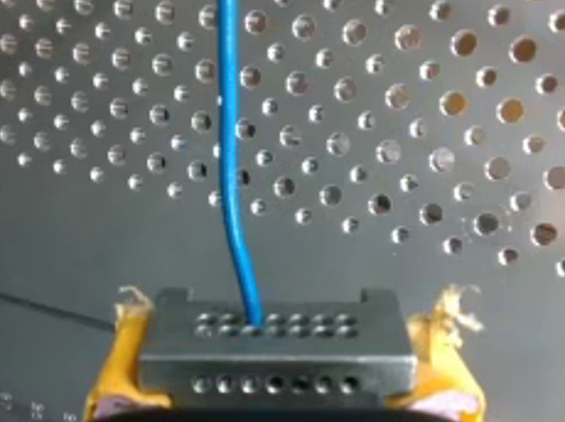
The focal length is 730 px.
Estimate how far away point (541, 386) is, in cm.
27.4
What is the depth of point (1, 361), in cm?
37.7
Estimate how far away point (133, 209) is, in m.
0.33
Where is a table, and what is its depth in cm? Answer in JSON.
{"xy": [553, 172], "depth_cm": 25.7}
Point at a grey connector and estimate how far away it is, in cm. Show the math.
Location: (276, 339)
Endpoints: (143, 346), (411, 349)
Size in the image = sqrt((411 - 143)^2 + (349 - 346)^2) = 268 px
Actual size ≈ 4.3 cm
Depth = focal length * actual size / size in the image = 730 * 4.3 / 268 = 11.7 cm
